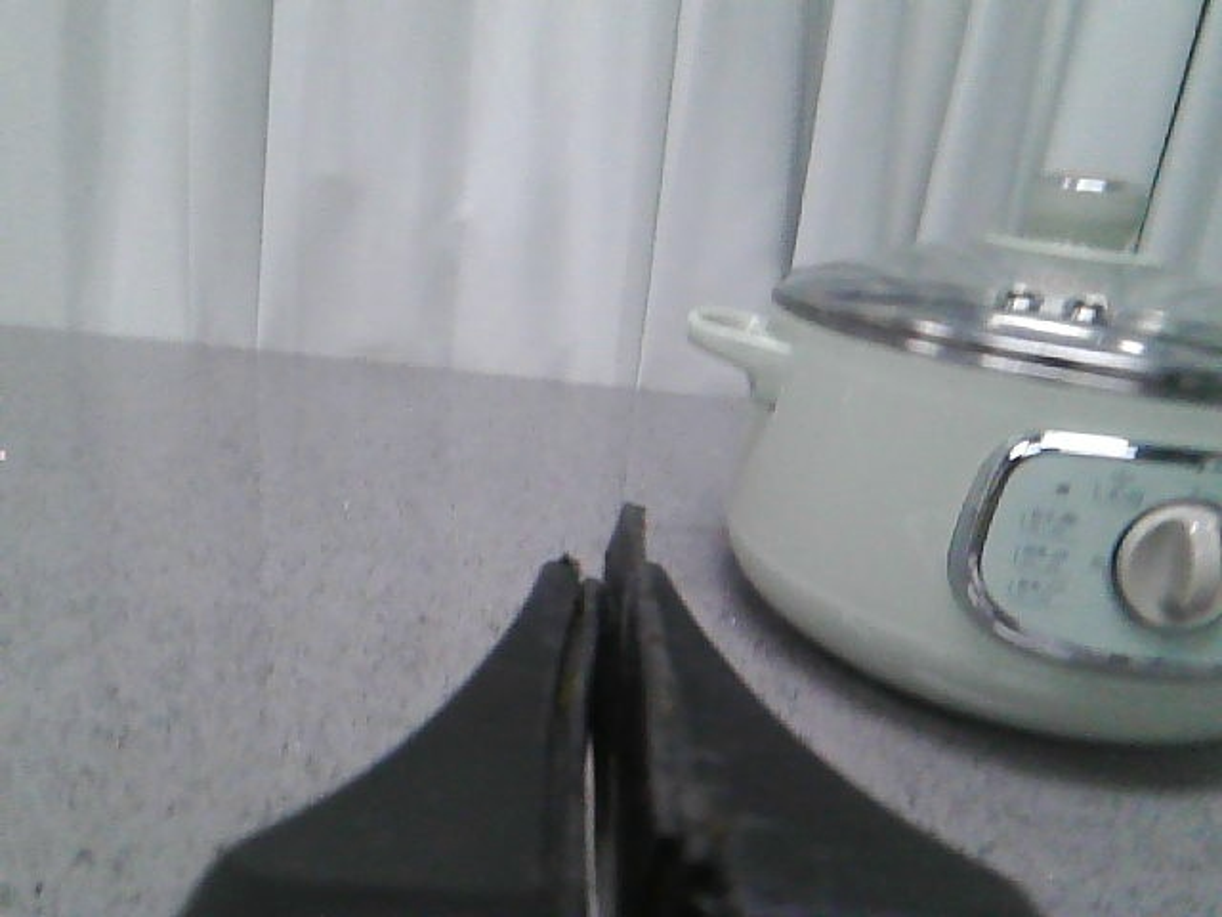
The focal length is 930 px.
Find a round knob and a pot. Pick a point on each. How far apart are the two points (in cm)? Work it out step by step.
Round knob: pixel (1169, 554), depth ≈ 28.7 cm
Pot: pixel (978, 497), depth ≈ 30.7 cm
Difference in the image plane ≈ 5.2 cm
Depth difference = 30.7 - 28.7 = 2.0 cm
Total distance = √(difference in the image plane² + depth difference²) = √(5.2² + 2.0²) = 5.6 cm
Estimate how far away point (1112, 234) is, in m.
0.376
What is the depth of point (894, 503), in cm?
32.7
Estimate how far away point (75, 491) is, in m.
0.461
